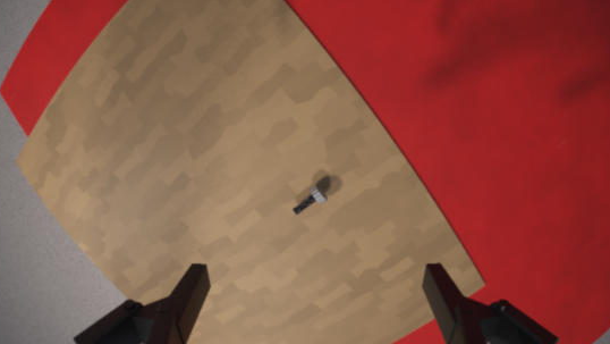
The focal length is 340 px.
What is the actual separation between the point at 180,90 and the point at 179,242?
0.125 meters

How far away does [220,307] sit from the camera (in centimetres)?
28.4

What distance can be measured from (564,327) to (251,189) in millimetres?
400

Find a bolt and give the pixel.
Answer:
(311, 199)

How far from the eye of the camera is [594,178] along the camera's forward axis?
9.30 inches

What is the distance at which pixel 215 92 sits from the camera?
0.227 meters

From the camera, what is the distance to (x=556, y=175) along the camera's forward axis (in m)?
0.237

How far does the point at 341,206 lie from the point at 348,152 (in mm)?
41

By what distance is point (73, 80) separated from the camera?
0.226m

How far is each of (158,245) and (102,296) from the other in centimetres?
134.2

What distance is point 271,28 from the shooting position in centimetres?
21.3

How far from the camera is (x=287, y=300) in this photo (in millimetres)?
278

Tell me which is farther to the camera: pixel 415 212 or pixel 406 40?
pixel 415 212

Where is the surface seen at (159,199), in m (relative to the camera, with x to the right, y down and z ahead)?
(-0.118, 0.022, 0.254)

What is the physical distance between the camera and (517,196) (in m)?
0.244

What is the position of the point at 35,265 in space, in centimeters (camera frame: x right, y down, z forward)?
(-131.5, 44.7, 122.3)
